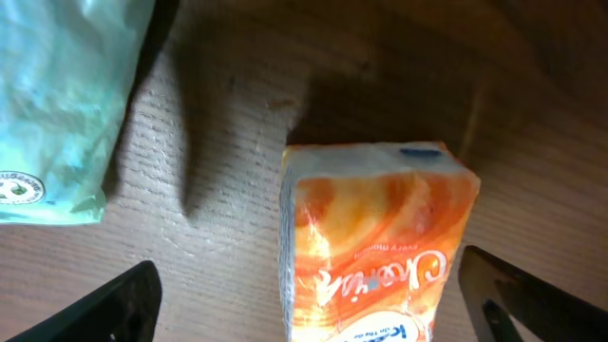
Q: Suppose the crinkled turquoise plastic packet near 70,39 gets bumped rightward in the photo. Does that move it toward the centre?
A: yes
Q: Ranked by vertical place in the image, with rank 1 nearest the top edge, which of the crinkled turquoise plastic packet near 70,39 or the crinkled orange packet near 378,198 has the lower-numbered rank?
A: the crinkled turquoise plastic packet
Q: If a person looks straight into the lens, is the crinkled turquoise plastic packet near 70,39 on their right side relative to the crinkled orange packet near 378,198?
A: yes
